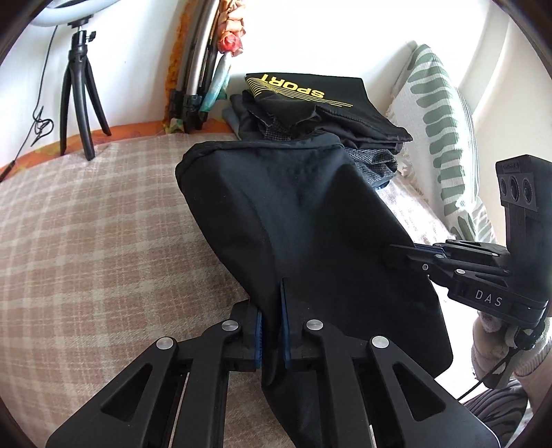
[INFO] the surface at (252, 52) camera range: 12 inches.
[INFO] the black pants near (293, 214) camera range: 6 inches.
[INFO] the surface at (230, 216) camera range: 5 inches.
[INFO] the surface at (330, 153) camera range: 7 inches.
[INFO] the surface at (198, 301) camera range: 6 inches.
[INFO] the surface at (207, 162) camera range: 5 inches.
